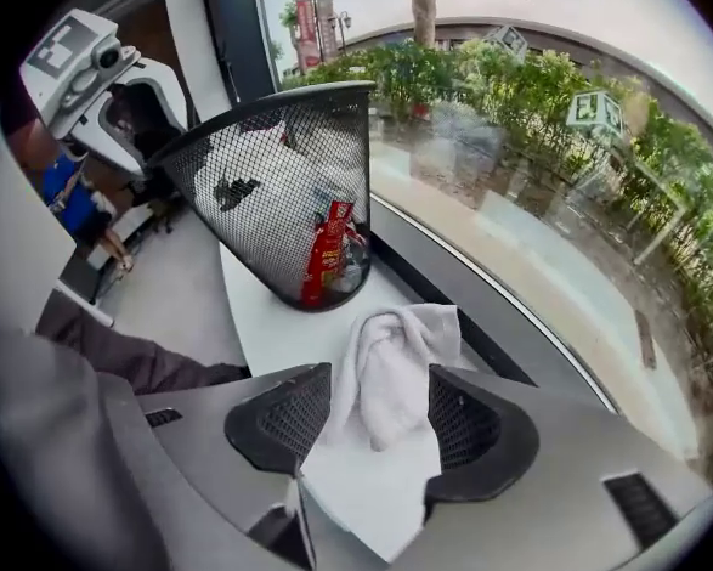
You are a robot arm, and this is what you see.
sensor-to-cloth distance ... 20.9 centimeters
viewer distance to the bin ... 14.6 centimeters
